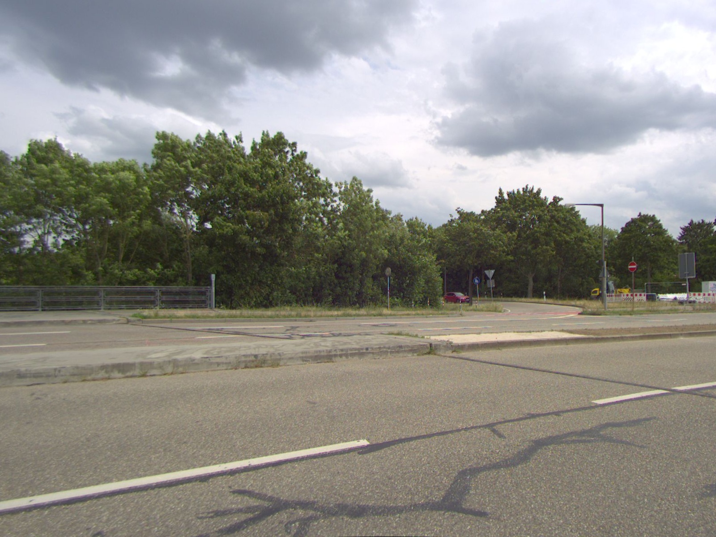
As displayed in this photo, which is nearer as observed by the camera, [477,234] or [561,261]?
[477,234]

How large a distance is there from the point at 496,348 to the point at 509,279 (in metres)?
67.1

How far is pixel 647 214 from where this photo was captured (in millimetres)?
58845

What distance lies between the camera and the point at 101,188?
19706 mm

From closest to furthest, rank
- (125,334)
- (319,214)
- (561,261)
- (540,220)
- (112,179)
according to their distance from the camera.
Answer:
(125,334), (112,179), (319,214), (540,220), (561,261)

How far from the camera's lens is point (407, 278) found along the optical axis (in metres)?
33.9

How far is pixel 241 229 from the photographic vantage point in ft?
72.1

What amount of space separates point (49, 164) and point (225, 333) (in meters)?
13.5

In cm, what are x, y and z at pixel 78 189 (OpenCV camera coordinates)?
(-1202, -328, 1994)

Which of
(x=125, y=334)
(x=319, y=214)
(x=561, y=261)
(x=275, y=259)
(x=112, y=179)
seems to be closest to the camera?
(x=125, y=334)

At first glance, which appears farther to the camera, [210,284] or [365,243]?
[365,243]

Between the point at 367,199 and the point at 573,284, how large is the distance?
161 feet

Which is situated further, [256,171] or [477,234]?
[477,234]

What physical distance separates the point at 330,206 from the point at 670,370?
22748mm

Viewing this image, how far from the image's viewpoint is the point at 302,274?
26126 millimetres

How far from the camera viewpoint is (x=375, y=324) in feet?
50.0

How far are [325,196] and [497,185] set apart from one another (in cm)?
3560

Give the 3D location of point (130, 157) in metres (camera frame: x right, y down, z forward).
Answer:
(-10.69, -5.05, 21.72)

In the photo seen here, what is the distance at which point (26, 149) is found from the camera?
2211 cm

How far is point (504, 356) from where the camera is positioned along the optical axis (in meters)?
7.95

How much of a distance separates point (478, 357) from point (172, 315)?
45.6 feet

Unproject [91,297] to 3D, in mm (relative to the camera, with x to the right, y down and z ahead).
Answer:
(-11889, 1263, 20688)

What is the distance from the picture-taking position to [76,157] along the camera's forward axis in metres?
20.6
